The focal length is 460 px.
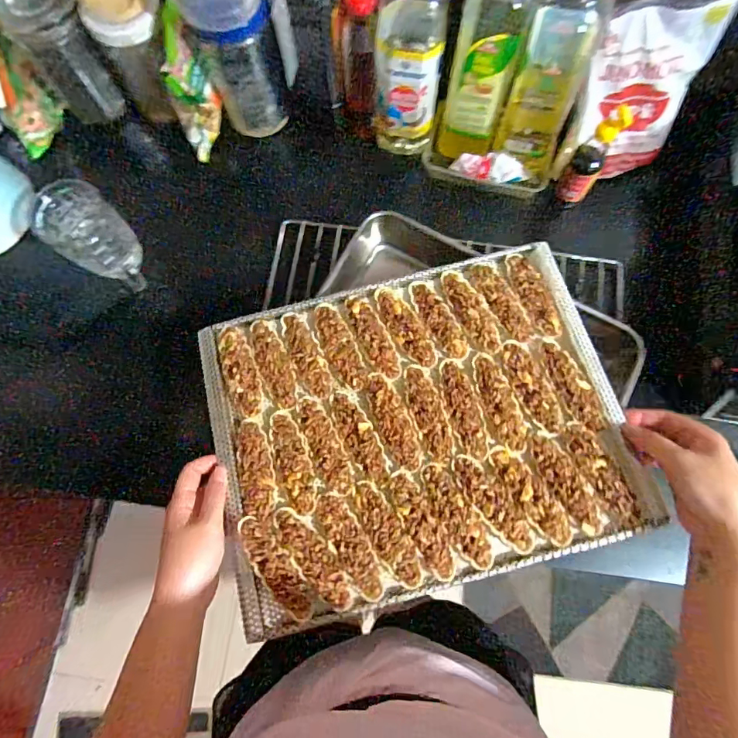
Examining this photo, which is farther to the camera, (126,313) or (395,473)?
(126,313)

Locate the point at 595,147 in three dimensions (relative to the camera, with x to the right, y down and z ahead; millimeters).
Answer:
(269, -262, 540)

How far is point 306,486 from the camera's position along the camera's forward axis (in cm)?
44.0

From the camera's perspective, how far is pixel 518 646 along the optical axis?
1.280m

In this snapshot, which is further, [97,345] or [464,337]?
[97,345]

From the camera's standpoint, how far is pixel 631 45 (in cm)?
51.7

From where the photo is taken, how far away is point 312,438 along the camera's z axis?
1.482 feet

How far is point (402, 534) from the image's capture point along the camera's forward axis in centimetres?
42.2

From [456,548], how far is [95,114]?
0.751m

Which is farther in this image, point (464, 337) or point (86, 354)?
point (86, 354)

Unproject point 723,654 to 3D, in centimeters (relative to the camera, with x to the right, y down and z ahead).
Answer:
(27.0, 21.7, 34.5)

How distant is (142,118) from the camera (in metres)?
0.670

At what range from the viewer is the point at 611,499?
0.424m

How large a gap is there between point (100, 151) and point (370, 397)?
595 mm

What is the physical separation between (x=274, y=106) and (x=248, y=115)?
3.8 centimetres

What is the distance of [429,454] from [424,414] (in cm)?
4.0

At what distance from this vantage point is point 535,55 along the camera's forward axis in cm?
53.3

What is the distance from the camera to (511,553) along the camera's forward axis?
0.419 metres

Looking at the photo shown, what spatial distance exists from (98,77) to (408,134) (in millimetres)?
425

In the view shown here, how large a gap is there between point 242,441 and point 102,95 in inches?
21.50

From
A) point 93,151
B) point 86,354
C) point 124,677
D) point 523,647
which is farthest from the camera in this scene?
point 523,647

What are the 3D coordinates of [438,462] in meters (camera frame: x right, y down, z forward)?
(0.068, 0.091, 0.445)

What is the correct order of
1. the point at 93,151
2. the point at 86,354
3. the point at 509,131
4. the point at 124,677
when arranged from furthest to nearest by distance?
the point at 86,354 > the point at 93,151 > the point at 509,131 > the point at 124,677
